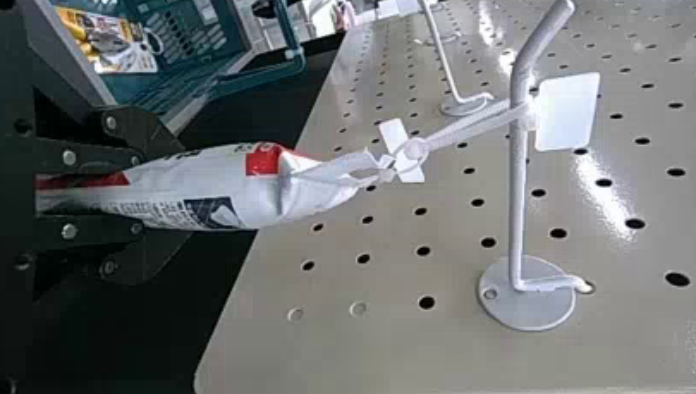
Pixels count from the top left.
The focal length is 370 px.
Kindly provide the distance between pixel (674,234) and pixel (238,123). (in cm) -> 37.5 centimeters
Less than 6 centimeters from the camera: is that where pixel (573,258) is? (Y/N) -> N
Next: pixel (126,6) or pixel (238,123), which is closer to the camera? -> Pixel (238,123)
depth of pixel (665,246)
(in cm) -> 14.0 centimeters
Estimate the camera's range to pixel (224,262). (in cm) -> 22.3 centimeters
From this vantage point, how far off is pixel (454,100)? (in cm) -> 28.5 centimeters
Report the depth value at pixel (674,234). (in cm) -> 14.3 centimeters
